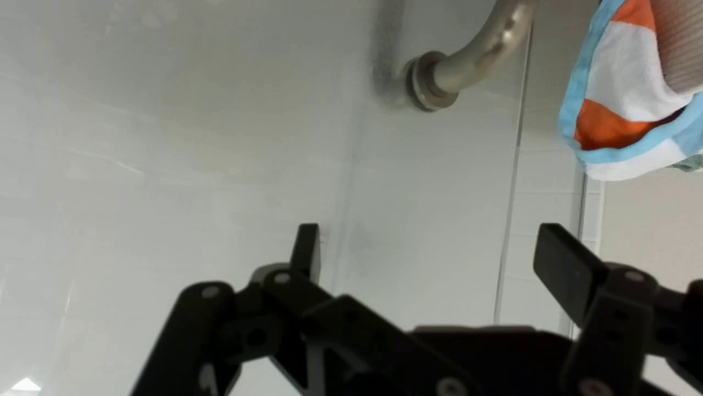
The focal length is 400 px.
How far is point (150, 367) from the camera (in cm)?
8.2
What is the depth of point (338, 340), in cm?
8.5
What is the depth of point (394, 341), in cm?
8.3
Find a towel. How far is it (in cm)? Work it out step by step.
Location: (630, 122)
Opposite edges: (587, 34), (660, 168)
Apparent span = √((660 − 587)² + (168 − 34)²) = 153 px
Actual span ≈ 17.8 cm
Distance from the camera = focal length × actual span / apparent span = 400 × 17.8 / 153 = 46.5 cm
